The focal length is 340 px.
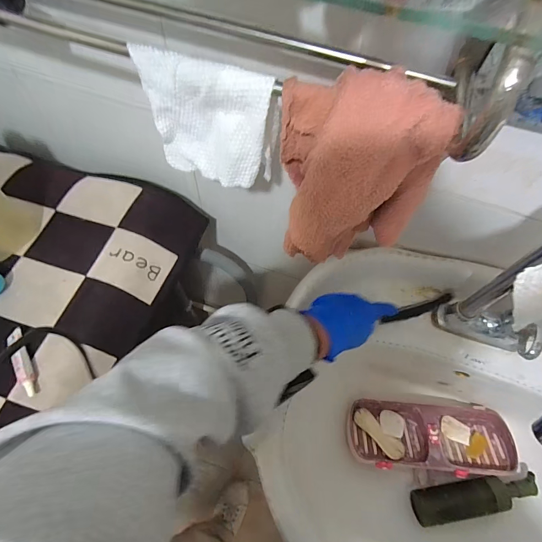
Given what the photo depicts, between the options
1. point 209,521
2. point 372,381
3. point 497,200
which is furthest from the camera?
point 209,521

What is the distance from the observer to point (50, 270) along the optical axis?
0.455 m

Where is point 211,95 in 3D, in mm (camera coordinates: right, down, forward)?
(-47, -140, 269)

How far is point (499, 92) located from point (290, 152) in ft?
0.514

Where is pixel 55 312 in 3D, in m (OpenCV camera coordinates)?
(-0.267, 0.051, 0.421)

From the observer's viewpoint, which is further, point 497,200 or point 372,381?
point 372,381

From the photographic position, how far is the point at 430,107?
223 mm

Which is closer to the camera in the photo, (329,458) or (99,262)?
(99,262)

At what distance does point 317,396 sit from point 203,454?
67.8 centimetres

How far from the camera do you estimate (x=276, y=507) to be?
0.421m

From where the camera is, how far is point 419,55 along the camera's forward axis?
0.271 metres

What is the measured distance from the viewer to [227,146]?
304 millimetres

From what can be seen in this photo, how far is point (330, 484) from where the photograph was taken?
480mm

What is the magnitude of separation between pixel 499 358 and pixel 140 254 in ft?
1.731

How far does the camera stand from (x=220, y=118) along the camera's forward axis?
290 millimetres

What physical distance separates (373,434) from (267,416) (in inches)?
7.49

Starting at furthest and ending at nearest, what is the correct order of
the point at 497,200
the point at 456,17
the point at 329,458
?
the point at 329,458 → the point at 497,200 → the point at 456,17

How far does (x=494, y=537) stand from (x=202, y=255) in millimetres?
598

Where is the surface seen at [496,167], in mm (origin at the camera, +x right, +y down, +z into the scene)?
(237, -108, 355)

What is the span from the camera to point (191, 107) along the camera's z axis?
290 millimetres

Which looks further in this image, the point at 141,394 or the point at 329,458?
the point at 329,458

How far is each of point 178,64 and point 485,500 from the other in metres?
0.654

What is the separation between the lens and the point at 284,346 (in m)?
0.296
